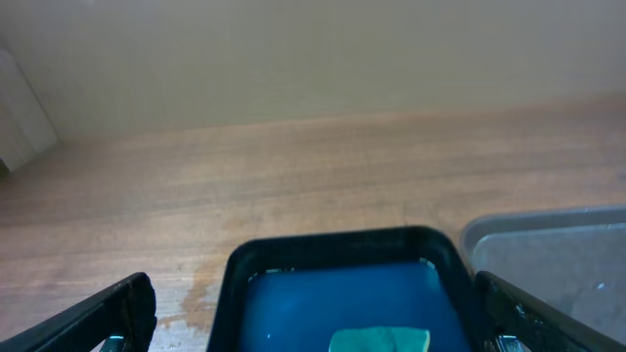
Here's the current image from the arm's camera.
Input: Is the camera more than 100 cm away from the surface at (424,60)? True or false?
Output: false
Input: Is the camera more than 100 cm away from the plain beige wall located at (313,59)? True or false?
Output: false
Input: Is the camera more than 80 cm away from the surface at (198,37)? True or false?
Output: false
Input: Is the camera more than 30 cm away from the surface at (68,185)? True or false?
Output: true
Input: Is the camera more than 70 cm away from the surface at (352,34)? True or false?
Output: false
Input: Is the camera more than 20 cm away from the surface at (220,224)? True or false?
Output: true
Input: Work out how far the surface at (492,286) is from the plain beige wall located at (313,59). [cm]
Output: 51.7 cm
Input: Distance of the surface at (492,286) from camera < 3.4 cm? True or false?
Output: false
